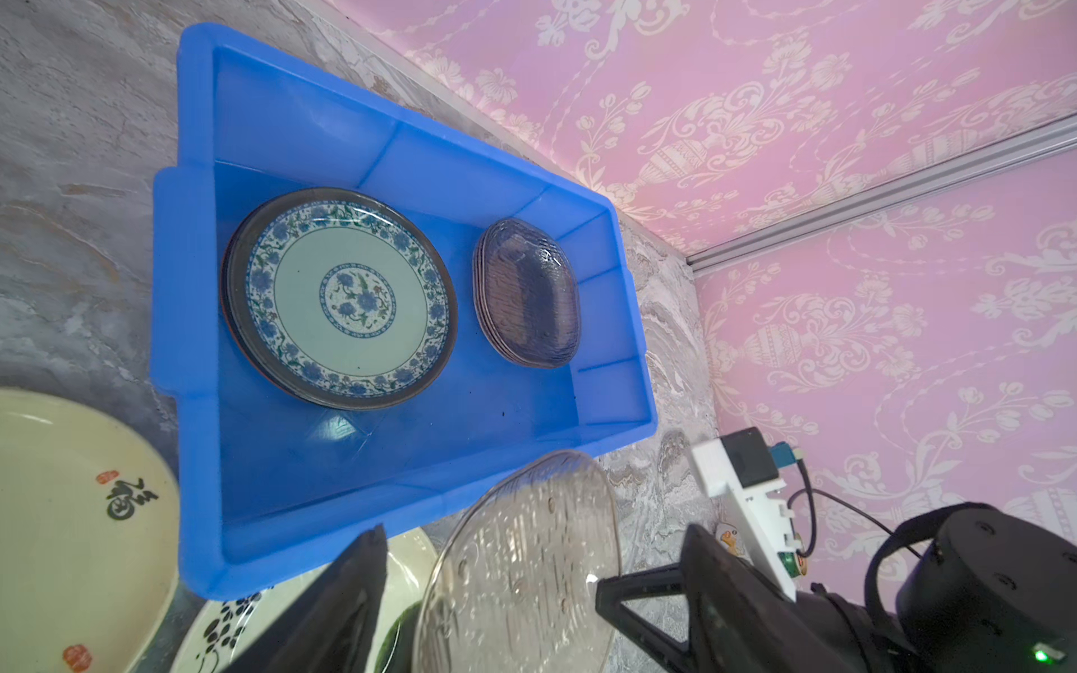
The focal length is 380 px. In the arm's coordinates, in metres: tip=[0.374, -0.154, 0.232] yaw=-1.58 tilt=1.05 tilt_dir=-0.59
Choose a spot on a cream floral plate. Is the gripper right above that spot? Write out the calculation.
Cream floral plate: at (87, 484)
Going straight down, the gripper lands at: (321, 511)
Gap right in the image ≈ -0.089 m
Gap up in the image ≈ 0.013 m
Image right, in the arm's axes = (cos(yaw), sin(yaw)) = (cos(-1.58), sin(-1.58)) = (-0.009, -1.000)
Image up, in the arm's axes = (-sin(yaw), cos(yaw)) = (1.000, -0.009)
Move = gap right × image right + gap up × image up = -0.089 × (-0.009, -1.000) + 0.013 × (1.000, -0.009) = (0.014, 0.089) m
New position = tip + move = (0.374, -0.154) + (0.014, 0.089) = (0.388, -0.065) m
Length of the move = √(0.014² + 0.089²) = 0.090 m
Lined up (within 0.02 m)? 0.090 ≥ 0.02, so no
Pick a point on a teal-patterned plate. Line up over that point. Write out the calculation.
Teal-patterned plate: at (338, 298)
Going straight down, the gripper lands at: (321, 511)
Gap right in the image ≈ 0.000 m
Gap up in the image ≈ 0.126 m
Image right, in the arm's axes = (cos(yaw), sin(yaw)) = (cos(-1.58), sin(-1.58)) = (-0.009, -1.000)
Image up, in the arm's axes = (-sin(yaw), cos(yaw)) = (1.000, -0.009)
Move = gap right × image right + gap up × image up = 0.000 × (-0.009, -1.000) + 0.126 × (1.000, -0.009) = (0.126, -0.001) m
New position = tip + move = (0.374, -0.154) + (0.126, -0.001) = (0.500, -0.155) m
Length of the move = √(0.126² + (-0.001)²) = 0.126 m
Lined up to begin with (within 0.02 m)? 0.126 ≥ 0.02, so no
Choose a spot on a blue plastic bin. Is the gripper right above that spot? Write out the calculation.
Blue plastic bin: at (297, 473)
Going straight down, the gripper lands at: (321, 511)
Gap right in the image ≈ 0.000 m
Gap up in the image ≈ 0.018 m
Image right, in the arm's axes = (cos(yaw), sin(yaw)) = (cos(-1.58), sin(-1.58)) = (-0.009, -1.000)
Image up, in the arm's axes = (-sin(yaw), cos(yaw)) = (1.000, -0.009)
Move = gap right × image right + gap up × image up = 0.000 × (-0.009, -1.000) + 0.018 × (1.000, -0.009) = (0.018, 0.000) m
New position = tip + move = (0.374, -0.154) + (0.018, 0.000) = (0.392, -0.154) m
Length of the move = √(0.018² + 0.000²) = 0.018 m
Lined up (within 0.02 m)? 0.018 < 0.02, so yes
